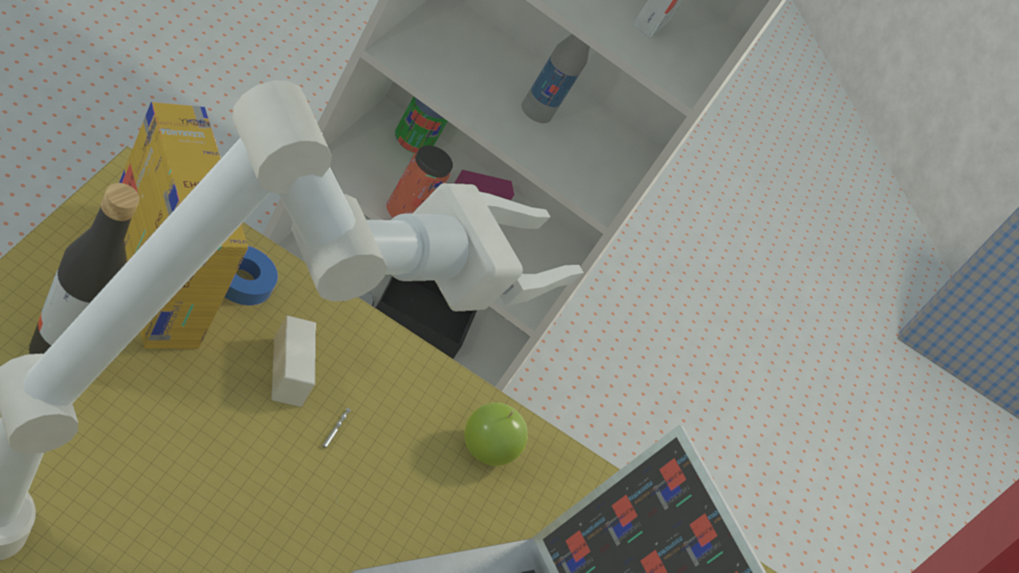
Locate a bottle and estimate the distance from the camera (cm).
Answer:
(87,267), 142.0 cm

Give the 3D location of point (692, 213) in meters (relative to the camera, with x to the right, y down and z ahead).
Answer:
(0.446, -0.177, 3.795)

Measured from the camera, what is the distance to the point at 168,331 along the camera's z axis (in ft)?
5.176

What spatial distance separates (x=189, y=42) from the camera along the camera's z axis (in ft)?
11.099

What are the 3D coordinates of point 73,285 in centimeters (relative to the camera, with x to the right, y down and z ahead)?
(-40.0, -0.1, 143.2)

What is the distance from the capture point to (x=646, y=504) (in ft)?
5.126

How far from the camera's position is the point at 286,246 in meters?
3.084

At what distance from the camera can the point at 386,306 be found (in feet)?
9.959

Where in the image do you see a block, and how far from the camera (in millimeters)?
(294,361), 1609 millimeters

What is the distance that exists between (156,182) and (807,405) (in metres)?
2.220

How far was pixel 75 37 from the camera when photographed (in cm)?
323.4

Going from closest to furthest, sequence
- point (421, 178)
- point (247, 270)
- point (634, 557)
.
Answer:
point (634, 557) → point (247, 270) → point (421, 178)

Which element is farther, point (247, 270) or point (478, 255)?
point (247, 270)

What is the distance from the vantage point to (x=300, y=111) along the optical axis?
3.619 feet

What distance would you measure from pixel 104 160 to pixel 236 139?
0.307 m

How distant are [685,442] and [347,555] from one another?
35.1cm

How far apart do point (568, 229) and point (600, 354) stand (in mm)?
375

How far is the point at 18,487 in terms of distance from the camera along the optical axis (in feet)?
4.289

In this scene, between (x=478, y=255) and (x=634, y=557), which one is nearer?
(x=478, y=255)
